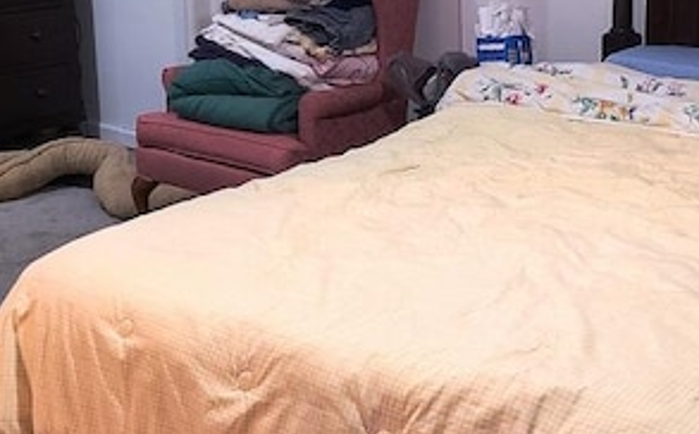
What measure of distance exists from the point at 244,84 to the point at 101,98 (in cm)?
184

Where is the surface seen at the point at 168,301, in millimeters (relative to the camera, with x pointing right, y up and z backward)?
(-286, -133, -2070)

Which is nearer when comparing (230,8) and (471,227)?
(471,227)

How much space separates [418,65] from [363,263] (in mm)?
1702

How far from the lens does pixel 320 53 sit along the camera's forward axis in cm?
398

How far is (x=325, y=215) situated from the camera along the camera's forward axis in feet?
8.01

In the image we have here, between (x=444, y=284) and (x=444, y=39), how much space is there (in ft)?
7.41

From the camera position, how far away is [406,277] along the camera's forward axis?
2078 millimetres

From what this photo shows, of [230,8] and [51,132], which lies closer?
[230,8]

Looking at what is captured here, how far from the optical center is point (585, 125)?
10.1 feet

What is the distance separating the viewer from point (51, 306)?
2.22m

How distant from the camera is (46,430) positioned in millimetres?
2259

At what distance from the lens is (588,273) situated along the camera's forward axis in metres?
2.07

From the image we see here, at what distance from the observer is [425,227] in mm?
2347

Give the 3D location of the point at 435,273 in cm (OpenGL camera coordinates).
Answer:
(14, -9, -210)

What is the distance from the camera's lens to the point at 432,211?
245 centimetres

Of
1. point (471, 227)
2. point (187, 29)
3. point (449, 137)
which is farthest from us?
point (187, 29)

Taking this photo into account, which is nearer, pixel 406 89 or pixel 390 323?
pixel 390 323

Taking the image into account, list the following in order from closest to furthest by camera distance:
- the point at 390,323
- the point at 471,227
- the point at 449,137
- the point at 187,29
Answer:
the point at 390,323 → the point at 471,227 → the point at 449,137 → the point at 187,29

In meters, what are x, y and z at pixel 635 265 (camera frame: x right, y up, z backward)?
(0.47, -0.08, -2.08)

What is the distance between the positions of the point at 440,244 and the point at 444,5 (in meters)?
2.05

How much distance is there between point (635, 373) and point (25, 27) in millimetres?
4054

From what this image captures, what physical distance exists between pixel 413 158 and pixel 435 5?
1.48 metres
